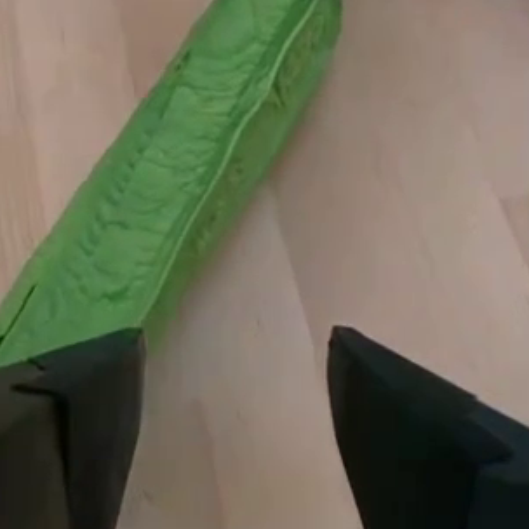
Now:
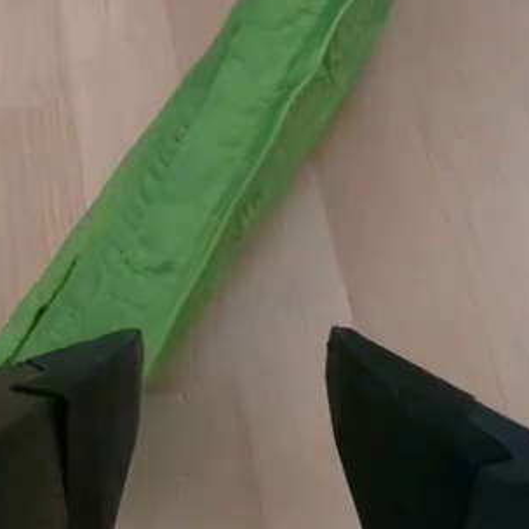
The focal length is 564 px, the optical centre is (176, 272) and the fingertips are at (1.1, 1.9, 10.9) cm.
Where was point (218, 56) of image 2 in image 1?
[171, 84]
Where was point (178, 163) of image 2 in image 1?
[132, 188]
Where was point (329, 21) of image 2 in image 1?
[278, 49]
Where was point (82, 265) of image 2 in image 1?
[39, 292]
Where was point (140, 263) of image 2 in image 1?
[95, 290]
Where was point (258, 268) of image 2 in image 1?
[215, 292]
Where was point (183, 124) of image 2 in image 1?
[137, 150]
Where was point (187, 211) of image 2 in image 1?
[141, 237]
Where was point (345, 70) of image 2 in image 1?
[296, 96]
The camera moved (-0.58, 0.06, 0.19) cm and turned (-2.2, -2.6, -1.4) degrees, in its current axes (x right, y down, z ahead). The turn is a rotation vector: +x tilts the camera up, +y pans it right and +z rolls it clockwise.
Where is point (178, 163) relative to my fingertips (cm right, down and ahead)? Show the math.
Same point in image 1: (132, 188)
Lens distortion: small
Corrected for the turn = (132, 188) rotated by (2.2, 2.6, 1.4) degrees = (160, 165)
Shift in x = 160 − 178 = -18 px
Pixels from centre = 160 − 176 = -16 px
Depth = (focal length × move right − pixels from centre × move ahead) / shift = (564 × (-0.58) − (-16) × 0.19) / (-18) = (-327.12 − (-3.04)) / (-18) = -324.08 / (-18) = 18.0 cm
Right of the camera = (x − centre x) × depth / focal length = (178 − 176) × 18.0 / 564 = 0.1 cm
Down from the camera = (y − centre y) × depth / focal length = (163 − 272) × 18.0 / 564 = -3.5 cm
Offset = (right, down, depth) − fingertips = (0.1, -3.5, 18.0) − (1.1, 1.9, 10.9) = (-1.0, -5.4, 7.1) cm
Between the fingers? no
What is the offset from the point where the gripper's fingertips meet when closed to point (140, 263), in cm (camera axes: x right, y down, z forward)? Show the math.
Same point in image 1: (95, 290)
Lens distortion: small
Corrected for the turn = (95, 290) rotated by (2.2, 2.6, 1.4) degrees = (121, 267)
Shift in x = 121 − 140 = -19 px
Pixels from centre = 121 − 176 = -55 px
Depth = (focal length × move right − pixels from centre × move ahead) / shift = (564 × (-0.58) − (-55) × 0.19) / (-19) = (-327.12 − (-10.45)) / (-19) = -316.67 / (-19) = 16.7 cm
Right of the camera = (x − centre x) × depth / focal length = (140 − 176) × 16.7 / 564 = -1.1 cm
Down from the camera = (y − centre y) × depth / focal length = (263 − 272) × 16.7 / 564 = -0.3 cm
Offset = (right, down, depth) − fingertips = (-1.1, -0.3, 16.7) − (1.1, 1.9, 10.9) = (-2.2, -2.2, 5.8) cm
Between the fingers? no
